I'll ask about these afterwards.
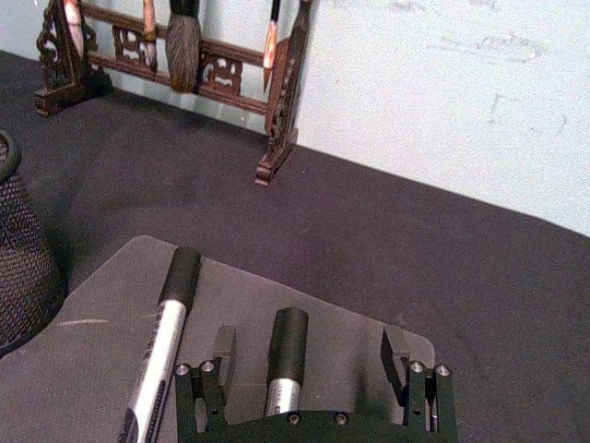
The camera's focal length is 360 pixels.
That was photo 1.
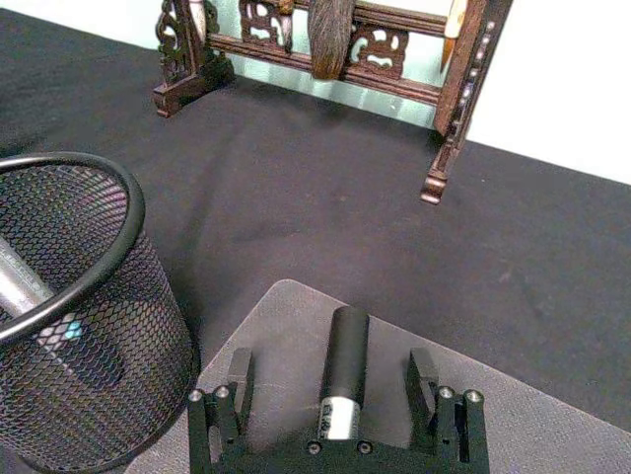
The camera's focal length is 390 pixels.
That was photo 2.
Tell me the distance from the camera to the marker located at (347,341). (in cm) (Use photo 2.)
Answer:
17.8 cm
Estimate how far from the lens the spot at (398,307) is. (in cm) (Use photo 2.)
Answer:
21.4 cm
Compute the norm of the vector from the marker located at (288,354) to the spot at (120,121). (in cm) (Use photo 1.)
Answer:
33.6 cm
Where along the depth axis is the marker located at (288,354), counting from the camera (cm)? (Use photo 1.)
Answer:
19.2 cm
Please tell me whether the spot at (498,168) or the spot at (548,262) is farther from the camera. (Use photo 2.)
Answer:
the spot at (498,168)
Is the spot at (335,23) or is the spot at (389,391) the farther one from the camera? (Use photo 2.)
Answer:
the spot at (335,23)
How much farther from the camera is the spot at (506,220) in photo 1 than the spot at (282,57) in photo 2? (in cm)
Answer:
5.9 cm
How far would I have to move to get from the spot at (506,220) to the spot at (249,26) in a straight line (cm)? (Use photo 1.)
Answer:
33.1 cm
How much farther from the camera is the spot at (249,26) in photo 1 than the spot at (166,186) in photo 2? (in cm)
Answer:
8.7 cm
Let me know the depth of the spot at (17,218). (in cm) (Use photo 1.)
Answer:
17.5 cm
